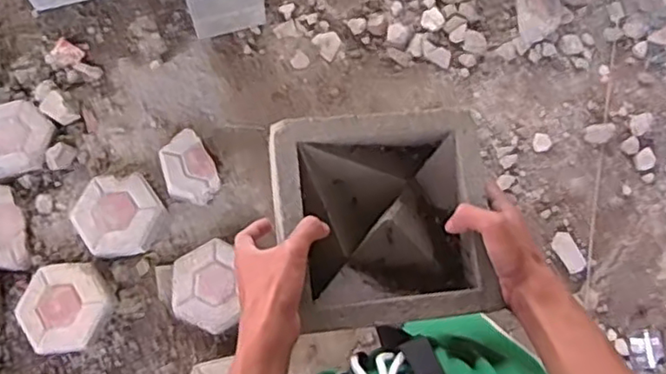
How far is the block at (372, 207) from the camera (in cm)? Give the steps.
Endpoints: (275, 229), (486, 206)
Physical span ≈ 20.5 cm
Span in the image = √((486 − 275)² + (229 − 206)²) = 212 px
Focal length ≈ 630 px
Distance from the camera = focal length × physical span ÷ span in the image = 630 × 20.5 ÷ 212 = 60.9 cm
